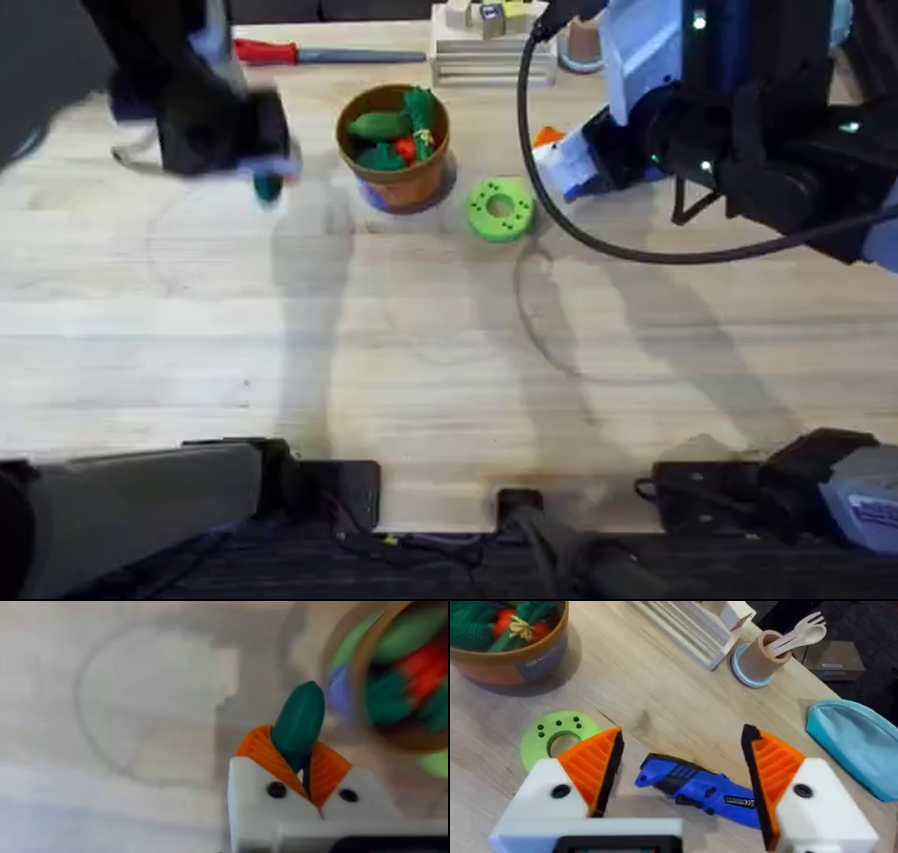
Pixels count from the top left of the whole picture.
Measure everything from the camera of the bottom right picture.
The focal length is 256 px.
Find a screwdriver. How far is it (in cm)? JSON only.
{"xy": [699, 790], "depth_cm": 30.7}
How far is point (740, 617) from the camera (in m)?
0.355
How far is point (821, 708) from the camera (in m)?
0.422
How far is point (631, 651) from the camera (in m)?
0.374
